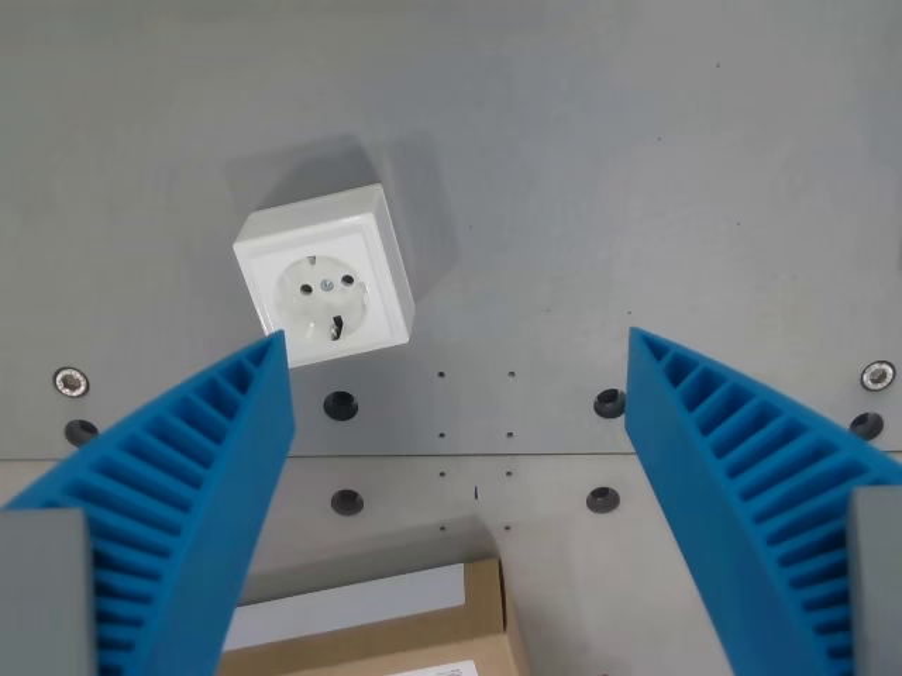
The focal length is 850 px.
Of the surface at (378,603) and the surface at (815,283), the surface at (378,603) is higher.
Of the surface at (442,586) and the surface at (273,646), the surface at (442,586) is lower.
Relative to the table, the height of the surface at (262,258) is 0.047 metres.
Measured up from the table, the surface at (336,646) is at 0.051 metres.
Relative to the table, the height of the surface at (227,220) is 0.000 metres.
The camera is 0.385 metres above the table.
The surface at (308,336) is 0.045 metres above the table.
